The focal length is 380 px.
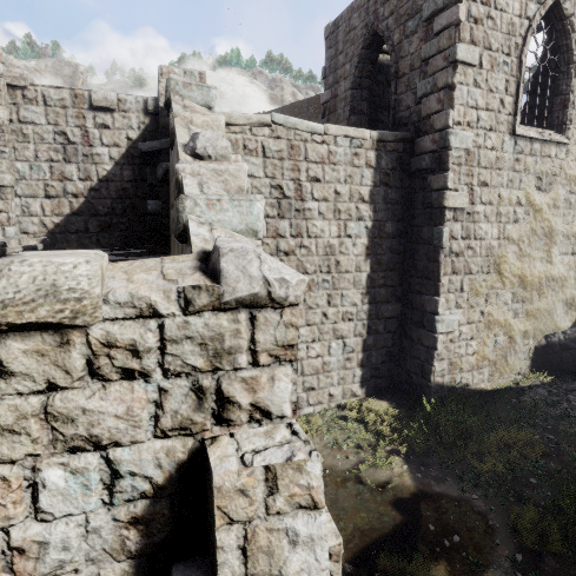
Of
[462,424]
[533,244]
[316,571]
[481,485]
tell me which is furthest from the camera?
[533,244]

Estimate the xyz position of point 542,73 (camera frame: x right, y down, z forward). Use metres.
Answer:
(7.95, -6.69, 11.73)

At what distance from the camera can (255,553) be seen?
2.51m

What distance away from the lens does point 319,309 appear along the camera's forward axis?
29.6ft

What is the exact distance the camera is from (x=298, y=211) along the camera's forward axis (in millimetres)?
8455

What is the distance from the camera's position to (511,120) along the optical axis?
350 inches

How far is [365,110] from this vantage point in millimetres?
11568

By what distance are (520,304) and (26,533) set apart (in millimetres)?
10905

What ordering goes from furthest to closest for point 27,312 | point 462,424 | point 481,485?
point 462,424 → point 481,485 → point 27,312

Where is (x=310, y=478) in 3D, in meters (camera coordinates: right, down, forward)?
(0.16, 1.36, 2.66)

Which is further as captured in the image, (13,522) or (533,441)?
(533,441)

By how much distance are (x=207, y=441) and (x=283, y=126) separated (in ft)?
22.7

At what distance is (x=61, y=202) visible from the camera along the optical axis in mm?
10574

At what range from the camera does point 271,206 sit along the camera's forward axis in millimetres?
8191

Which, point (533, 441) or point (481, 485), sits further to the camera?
point (533, 441)

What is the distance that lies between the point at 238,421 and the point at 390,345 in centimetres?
771

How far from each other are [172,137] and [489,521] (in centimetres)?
819

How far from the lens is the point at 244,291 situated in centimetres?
278

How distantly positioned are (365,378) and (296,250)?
13.0ft

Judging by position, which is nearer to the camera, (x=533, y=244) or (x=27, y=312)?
(x=27, y=312)

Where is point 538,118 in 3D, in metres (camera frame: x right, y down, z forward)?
(7.95, -5.37, 11.88)

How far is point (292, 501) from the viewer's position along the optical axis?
261cm

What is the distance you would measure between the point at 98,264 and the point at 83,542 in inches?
81.4
